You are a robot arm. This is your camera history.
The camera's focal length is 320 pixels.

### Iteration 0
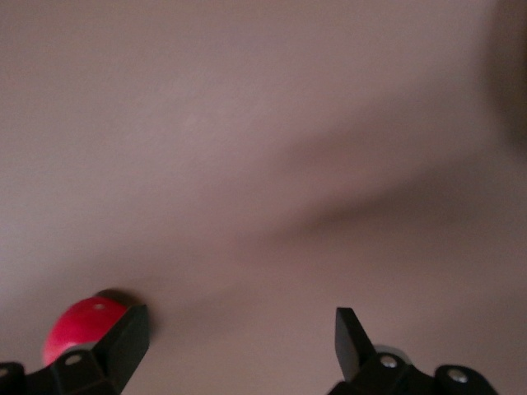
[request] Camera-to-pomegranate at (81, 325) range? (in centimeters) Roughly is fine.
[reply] About 29 centimetres
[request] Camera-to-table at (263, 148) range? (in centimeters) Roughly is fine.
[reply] About 28 centimetres

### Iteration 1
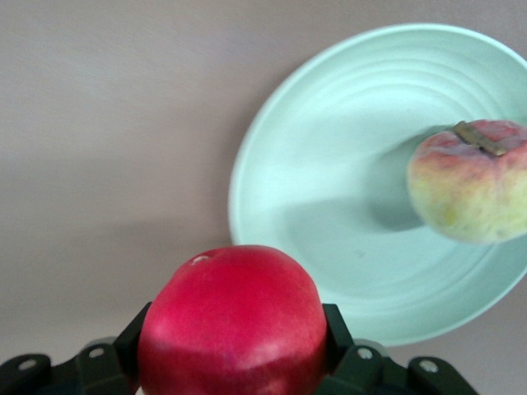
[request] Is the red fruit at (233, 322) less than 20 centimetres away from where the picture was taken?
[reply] Yes
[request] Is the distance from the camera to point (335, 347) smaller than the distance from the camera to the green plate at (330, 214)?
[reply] Yes
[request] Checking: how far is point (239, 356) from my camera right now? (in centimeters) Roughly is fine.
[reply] About 10 centimetres
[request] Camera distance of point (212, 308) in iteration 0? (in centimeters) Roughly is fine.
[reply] About 33 centimetres
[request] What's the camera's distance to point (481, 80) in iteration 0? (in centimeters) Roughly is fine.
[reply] About 24 centimetres
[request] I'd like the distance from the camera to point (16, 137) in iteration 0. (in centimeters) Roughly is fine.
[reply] About 31 centimetres
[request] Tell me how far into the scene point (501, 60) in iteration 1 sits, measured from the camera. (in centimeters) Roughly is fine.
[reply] About 20 centimetres
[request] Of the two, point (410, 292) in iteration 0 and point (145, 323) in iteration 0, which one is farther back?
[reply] Point (410, 292) in iteration 0
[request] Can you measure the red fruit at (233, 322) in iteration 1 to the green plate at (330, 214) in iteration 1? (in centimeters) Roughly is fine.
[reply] About 15 centimetres
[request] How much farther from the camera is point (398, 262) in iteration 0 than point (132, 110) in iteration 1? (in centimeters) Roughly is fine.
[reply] 7 centimetres
